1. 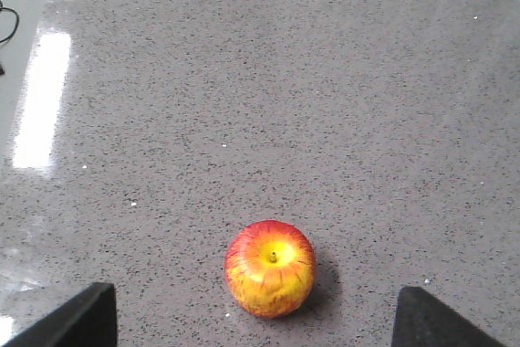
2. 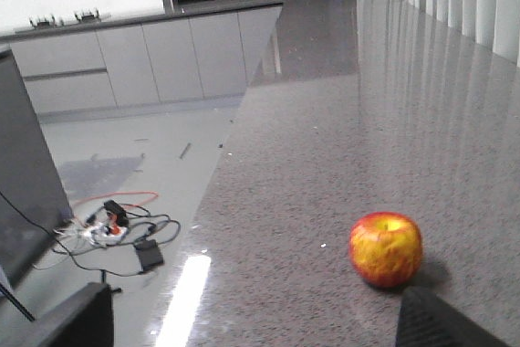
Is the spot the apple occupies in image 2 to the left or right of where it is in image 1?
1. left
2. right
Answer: 2
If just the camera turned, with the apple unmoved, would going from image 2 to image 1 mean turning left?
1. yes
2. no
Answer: 2
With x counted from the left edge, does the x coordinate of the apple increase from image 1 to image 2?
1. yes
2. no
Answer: 1
